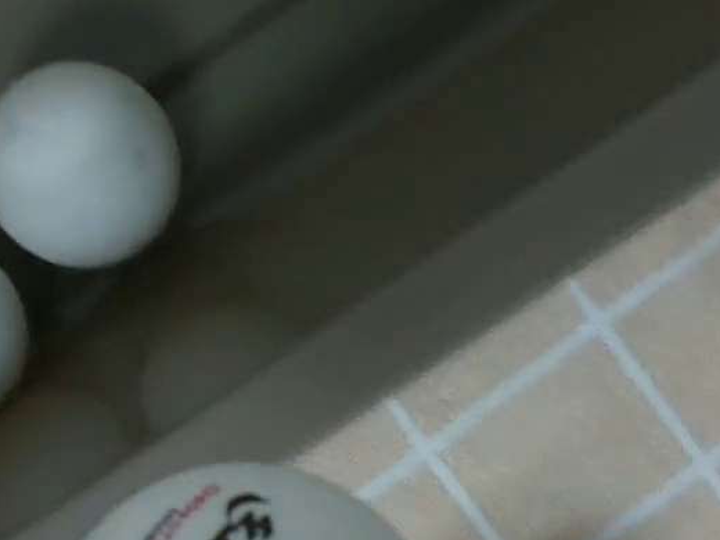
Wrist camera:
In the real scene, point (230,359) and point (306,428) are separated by 0.8 inches, point to point.
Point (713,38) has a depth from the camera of 8.1 inches.
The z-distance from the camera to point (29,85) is 9.6 inches.
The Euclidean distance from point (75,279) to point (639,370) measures 5.0 inches.
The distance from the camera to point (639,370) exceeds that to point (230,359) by 3.3 inches.
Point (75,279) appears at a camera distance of 10.6 inches.
